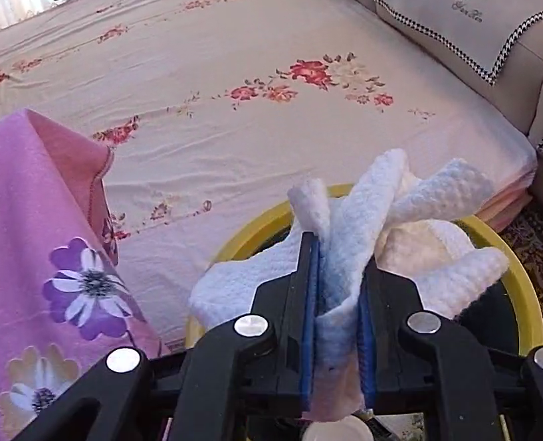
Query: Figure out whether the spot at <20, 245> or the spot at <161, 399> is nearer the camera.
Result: the spot at <161, 399>
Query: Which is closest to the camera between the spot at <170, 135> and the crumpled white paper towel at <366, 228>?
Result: the crumpled white paper towel at <366, 228>
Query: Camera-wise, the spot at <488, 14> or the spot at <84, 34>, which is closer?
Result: the spot at <488, 14>
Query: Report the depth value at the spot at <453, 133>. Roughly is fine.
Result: 94 centimetres
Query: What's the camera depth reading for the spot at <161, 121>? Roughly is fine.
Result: 109 centimetres
